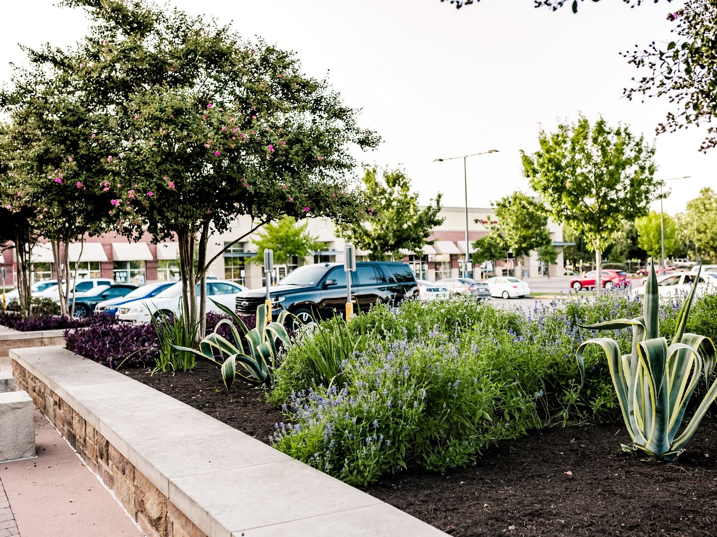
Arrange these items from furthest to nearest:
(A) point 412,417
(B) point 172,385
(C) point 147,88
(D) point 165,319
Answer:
(C) point 147,88, (D) point 165,319, (B) point 172,385, (A) point 412,417

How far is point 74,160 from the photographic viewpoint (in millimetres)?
9605

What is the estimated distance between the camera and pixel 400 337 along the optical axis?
19.6 feet

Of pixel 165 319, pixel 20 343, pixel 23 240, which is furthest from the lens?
pixel 23 240

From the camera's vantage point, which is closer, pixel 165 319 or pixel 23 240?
pixel 165 319

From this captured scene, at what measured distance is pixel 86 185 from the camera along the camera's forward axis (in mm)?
9595

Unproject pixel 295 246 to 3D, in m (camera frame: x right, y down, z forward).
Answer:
(-4.33, -1.51, 45.92)

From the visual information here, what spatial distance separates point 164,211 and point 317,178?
8.32ft

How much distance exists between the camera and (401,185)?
1392 inches

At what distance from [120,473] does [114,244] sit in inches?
1795

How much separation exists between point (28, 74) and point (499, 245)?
51073 mm

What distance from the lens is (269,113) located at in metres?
10.00

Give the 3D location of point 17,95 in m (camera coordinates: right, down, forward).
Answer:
(-5.69, -2.89, 11.08)

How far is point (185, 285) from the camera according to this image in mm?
10419

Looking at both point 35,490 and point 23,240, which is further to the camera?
point 23,240

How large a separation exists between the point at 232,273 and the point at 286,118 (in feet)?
142

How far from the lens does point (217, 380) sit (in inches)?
286

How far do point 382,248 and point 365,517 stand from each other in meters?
33.4

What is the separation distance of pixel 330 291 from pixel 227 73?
6.86 metres

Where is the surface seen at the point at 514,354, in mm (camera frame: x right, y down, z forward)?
(1208, 663, 5101)

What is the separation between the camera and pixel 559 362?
5.28 meters

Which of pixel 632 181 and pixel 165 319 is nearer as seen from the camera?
pixel 165 319

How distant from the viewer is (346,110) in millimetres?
11073
